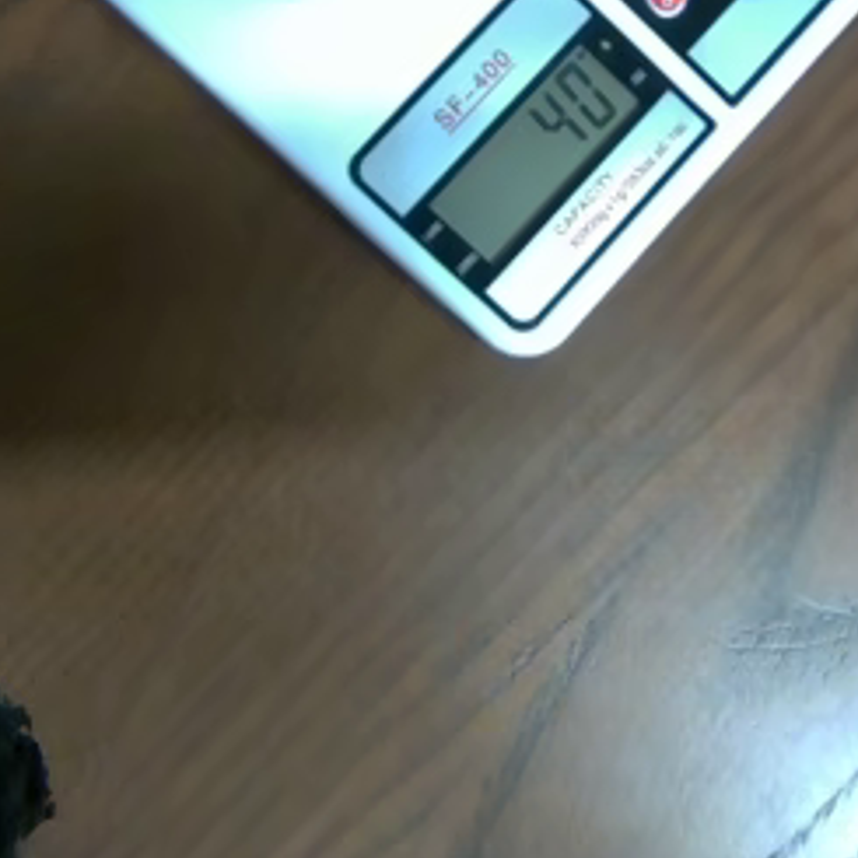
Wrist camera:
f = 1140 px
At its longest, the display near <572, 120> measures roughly five centimetres.
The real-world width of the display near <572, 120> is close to two centimetres.
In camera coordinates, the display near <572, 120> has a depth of twenty-six centimetres.
